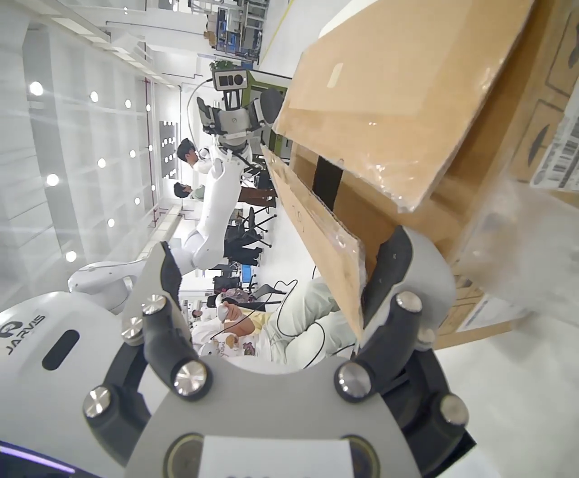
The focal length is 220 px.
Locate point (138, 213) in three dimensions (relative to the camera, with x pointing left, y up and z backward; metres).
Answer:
(4.098, 0.514, -6.185)

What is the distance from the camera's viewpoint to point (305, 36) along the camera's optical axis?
2.492 metres

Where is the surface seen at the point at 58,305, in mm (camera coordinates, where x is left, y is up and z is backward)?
(376, -126, -344)

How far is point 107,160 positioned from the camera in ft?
16.376

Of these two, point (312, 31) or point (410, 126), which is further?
point (312, 31)

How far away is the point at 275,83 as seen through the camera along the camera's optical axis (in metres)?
1.719

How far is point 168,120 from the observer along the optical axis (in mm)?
6078

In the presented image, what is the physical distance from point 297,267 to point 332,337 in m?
1.713

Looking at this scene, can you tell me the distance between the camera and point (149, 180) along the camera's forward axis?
6386 millimetres

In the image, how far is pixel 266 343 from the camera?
1064 millimetres

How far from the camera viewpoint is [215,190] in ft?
1.757

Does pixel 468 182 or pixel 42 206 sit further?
pixel 42 206

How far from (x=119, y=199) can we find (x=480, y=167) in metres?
6.897

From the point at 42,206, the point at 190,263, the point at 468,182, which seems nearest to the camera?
the point at 468,182

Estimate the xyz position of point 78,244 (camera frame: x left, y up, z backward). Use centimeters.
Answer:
(435.6, -27.9, -449.5)

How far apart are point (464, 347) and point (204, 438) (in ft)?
0.990

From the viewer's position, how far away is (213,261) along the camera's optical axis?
63.0 centimetres

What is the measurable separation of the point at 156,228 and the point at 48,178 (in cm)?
286.5

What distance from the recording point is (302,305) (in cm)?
96.0

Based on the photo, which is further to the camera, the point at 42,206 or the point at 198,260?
the point at 42,206

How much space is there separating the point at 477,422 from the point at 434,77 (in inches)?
13.01

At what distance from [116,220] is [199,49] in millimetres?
4703

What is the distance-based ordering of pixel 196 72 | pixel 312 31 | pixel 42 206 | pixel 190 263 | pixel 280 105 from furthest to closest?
pixel 196 72 > pixel 42 206 > pixel 312 31 > pixel 190 263 > pixel 280 105
